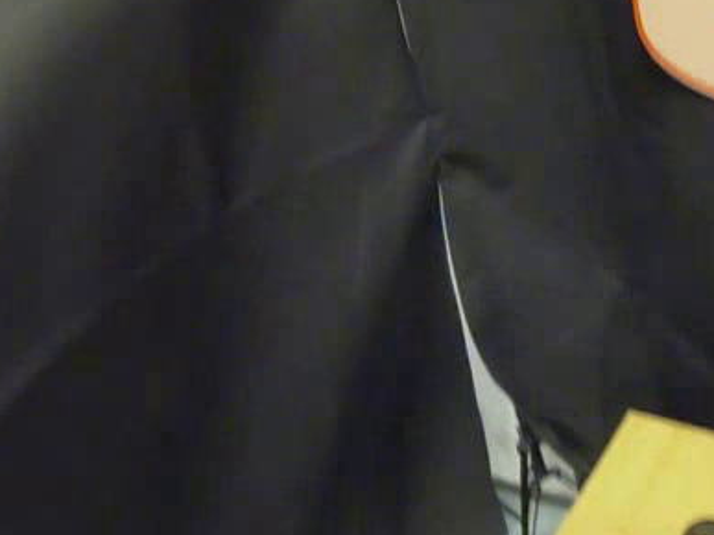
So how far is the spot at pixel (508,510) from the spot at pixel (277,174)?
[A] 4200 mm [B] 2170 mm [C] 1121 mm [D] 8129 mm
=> C
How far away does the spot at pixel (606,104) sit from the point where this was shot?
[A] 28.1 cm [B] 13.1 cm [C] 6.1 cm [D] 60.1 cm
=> D
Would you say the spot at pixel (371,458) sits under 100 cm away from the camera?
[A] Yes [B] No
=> A
